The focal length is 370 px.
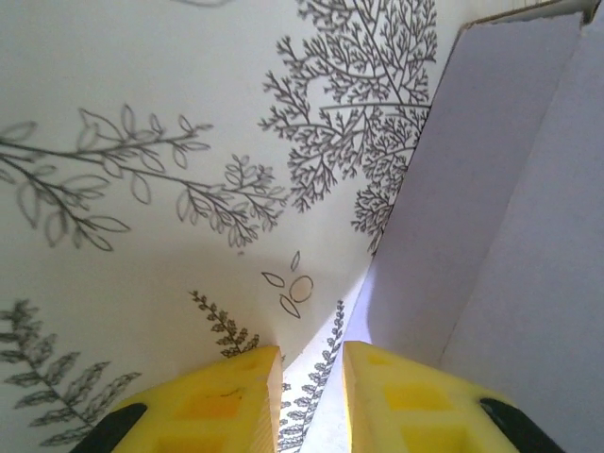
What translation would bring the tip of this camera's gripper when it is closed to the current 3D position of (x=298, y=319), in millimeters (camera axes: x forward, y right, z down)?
(1, -3, -11)

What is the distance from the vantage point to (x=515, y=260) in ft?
0.224

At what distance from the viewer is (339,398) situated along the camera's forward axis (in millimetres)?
117

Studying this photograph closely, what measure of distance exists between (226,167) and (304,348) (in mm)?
55

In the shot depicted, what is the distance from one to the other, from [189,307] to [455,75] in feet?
0.279

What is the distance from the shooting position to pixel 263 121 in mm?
71

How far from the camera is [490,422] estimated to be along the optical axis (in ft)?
0.187

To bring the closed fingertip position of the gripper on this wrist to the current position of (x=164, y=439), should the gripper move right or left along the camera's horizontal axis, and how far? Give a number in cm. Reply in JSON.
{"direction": "left", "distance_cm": 2.5}

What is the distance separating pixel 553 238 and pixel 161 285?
71 mm

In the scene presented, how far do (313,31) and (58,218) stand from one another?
0.057m

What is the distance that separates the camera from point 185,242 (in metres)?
0.069

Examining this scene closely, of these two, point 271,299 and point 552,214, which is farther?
point 271,299

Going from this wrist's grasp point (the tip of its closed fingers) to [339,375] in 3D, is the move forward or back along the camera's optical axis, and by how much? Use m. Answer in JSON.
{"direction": "forward", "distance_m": 0.019}

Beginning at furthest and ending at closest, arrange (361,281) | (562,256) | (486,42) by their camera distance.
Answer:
(361,281) > (486,42) > (562,256)

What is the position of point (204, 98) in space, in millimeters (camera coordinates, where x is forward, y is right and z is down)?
(63, -17, -22)

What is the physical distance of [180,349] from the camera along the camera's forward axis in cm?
7.6

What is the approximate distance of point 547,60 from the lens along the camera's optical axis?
0.070 metres

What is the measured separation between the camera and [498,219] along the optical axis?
0.238ft

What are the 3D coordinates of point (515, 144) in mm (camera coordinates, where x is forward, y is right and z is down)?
(72, 42, -16)

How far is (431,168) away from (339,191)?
2.4 centimetres

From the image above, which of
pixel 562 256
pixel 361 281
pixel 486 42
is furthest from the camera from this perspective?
pixel 361 281

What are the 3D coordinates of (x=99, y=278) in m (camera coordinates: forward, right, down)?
(0.062, -0.035, 0.009)

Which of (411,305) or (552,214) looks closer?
(552,214)

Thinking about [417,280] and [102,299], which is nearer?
[102,299]

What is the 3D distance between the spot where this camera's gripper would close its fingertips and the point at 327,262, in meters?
0.026

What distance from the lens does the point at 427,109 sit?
10.0cm

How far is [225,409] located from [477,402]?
4.4cm
